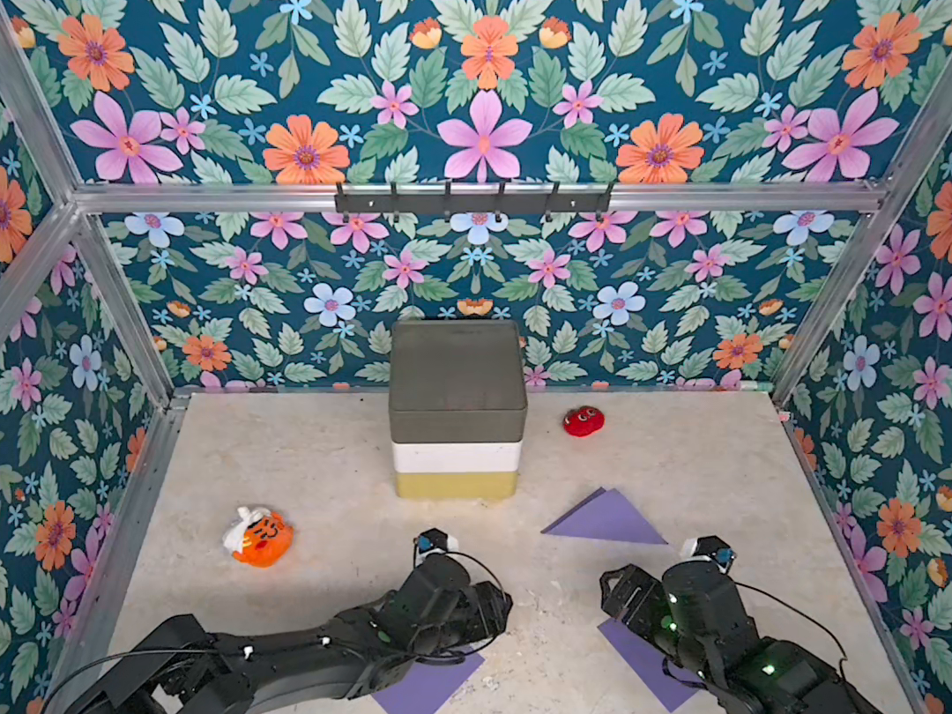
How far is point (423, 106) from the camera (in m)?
0.863
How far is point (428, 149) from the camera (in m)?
0.904
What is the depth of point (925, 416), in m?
0.910
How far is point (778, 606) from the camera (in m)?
0.744
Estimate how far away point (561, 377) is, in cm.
124.5
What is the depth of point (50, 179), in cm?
90.9
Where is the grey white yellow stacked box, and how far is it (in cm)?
(459, 387), 118.9 cm
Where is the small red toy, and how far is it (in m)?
(582, 422), 1.138 m
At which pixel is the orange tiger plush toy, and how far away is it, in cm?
(258, 537), 96.4 cm
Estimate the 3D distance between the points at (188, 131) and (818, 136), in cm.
87.2
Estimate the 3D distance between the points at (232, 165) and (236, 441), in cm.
46.0
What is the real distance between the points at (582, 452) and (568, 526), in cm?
16.6
